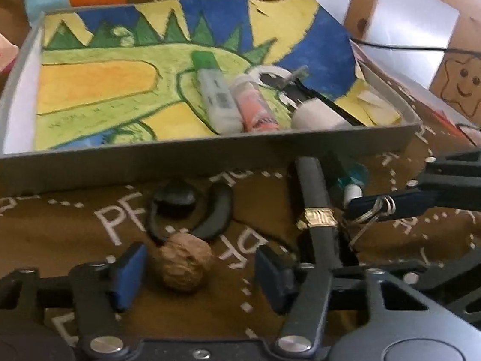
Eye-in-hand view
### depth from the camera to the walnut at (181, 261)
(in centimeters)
14.6 cm

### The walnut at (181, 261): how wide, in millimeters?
28 mm

